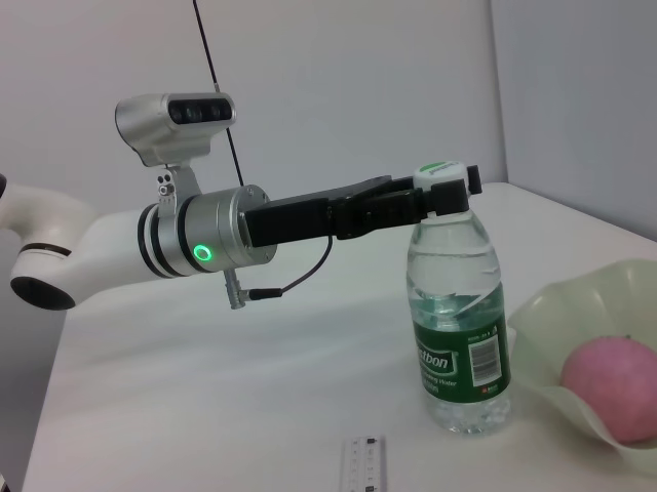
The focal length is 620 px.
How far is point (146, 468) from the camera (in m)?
0.44
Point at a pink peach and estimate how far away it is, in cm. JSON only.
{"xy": [615, 380], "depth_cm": 35.9}
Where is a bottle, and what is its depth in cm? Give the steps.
Location: (461, 328)
Edges: (414, 327), (503, 316)
Size in the image = √((503 - 414)² + (327 - 316)²) = 90 px
True size ≈ 5.6 cm
Distance = focal length × true size / size in the image = 620 × 5.6 / 90 = 38.6 cm
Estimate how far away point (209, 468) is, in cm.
42.9
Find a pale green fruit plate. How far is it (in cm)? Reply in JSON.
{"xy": [554, 323], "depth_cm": 44.7}
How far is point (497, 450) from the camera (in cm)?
39.7
